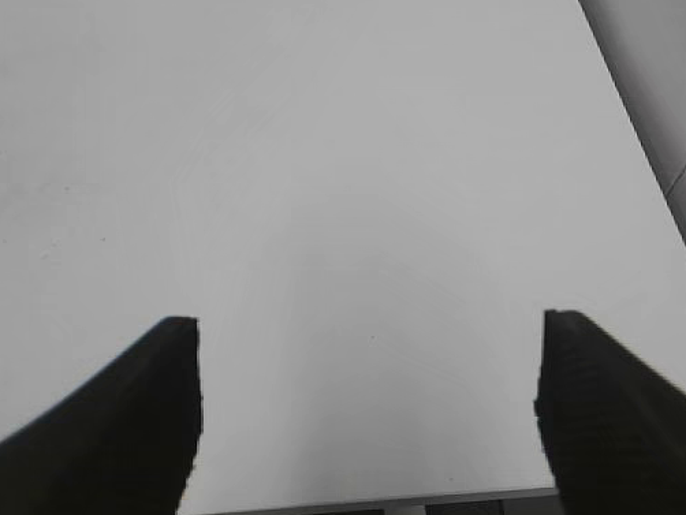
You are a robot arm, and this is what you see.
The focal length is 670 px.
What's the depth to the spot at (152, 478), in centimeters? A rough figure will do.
roughly 10 centimeters
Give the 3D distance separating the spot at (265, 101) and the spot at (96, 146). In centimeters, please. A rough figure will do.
roughly 12 centimeters
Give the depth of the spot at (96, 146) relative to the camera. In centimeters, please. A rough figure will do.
roughly 46 centimeters
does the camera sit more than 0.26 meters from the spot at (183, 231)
yep
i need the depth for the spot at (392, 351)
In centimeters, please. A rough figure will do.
roughly 39 centimeters
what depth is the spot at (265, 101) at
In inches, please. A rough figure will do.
roughly 19 inches
